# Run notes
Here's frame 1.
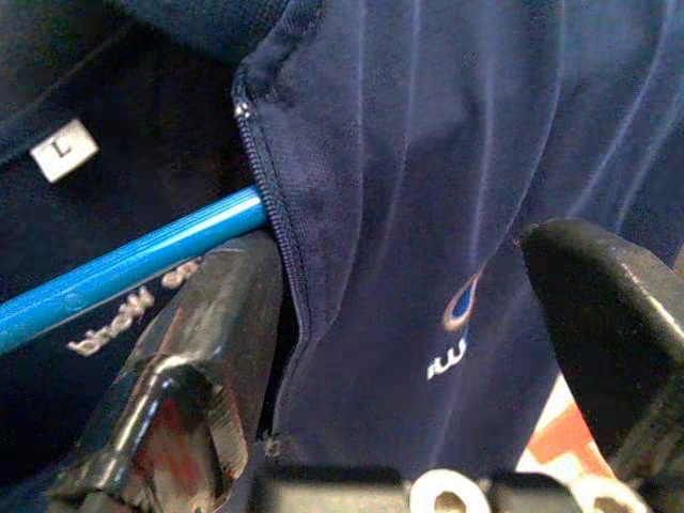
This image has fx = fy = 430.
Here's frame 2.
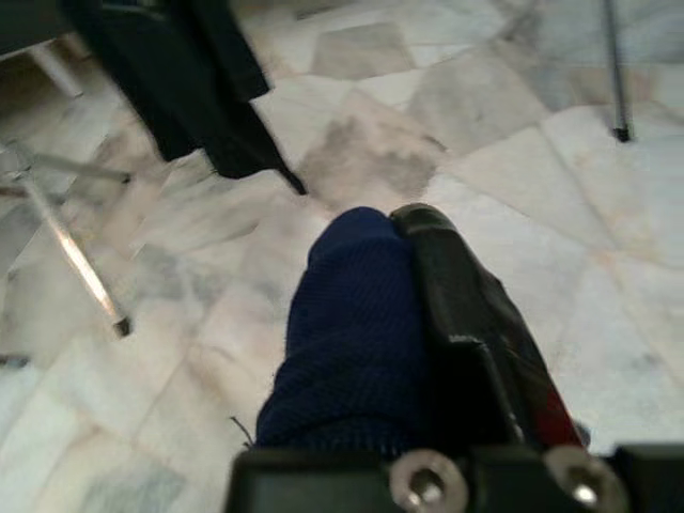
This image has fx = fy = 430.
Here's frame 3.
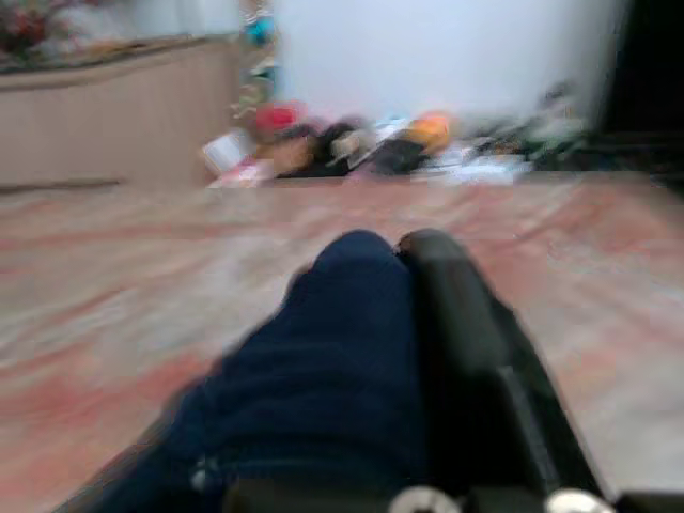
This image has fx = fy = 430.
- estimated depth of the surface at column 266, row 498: 0.048 m.
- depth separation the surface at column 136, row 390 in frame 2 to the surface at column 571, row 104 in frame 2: 0.137 m.
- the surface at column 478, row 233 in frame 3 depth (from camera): 0.407 m.
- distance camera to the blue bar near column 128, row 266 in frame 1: 0.083 m.
